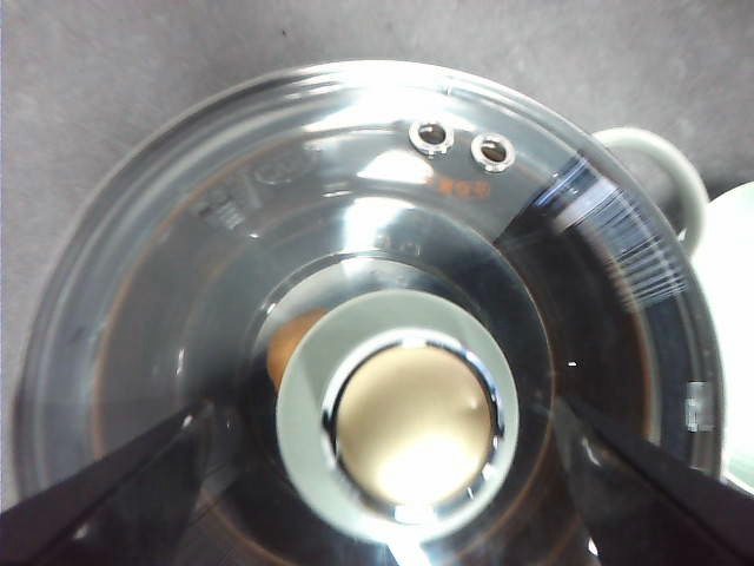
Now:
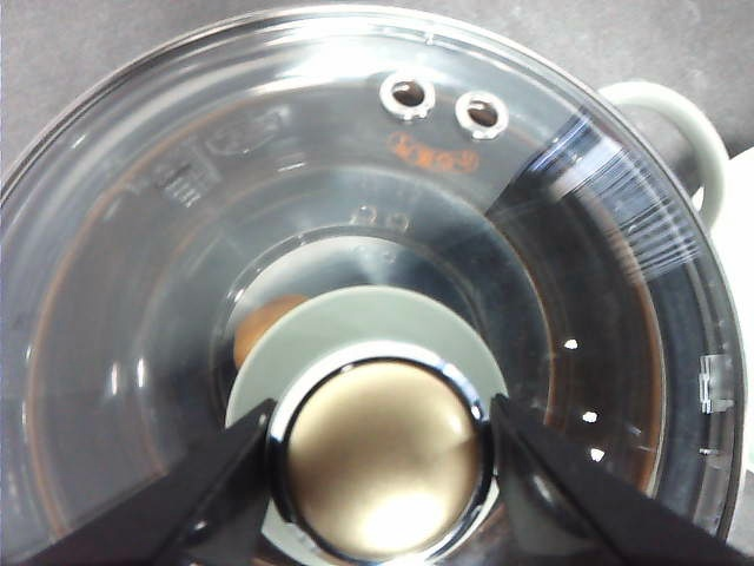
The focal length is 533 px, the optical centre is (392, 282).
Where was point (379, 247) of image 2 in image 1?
[396, 269]
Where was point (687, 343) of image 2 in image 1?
[675, 369]
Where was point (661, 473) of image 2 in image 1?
hidden
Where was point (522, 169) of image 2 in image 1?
[528, 203]
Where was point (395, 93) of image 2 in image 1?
[421, 133]
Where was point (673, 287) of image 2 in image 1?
[663, 316]
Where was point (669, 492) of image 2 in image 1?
hidden
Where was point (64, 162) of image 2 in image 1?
[136, 191]
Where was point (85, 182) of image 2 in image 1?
[151, 208]
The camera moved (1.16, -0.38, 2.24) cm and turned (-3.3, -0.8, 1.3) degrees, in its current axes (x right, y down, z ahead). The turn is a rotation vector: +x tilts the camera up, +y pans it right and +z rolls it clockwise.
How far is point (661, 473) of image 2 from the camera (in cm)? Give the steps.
Same point in image 1: hidden, so can't triangulate
Depth by eye ~ 18.7 cm
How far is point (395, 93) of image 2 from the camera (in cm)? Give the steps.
Same point in image 1: (421, 133)
Lens distortion: small
Without the rotation = (421, 133) rotated by (3.3, 0.8, -1.3) degrees = (425, 98)
Shift in x = 425 - 395 = 30 px
Pixels from centre = 425 - 392 = 33 px
Depth = (focal length * move right - pixels from centre * move ahead) / shift = (533 * 1.16 - 33 * 2.24) / 30 = (618.28 - 73.92) / 30 = 544.36 / 30 = 18.1 cm
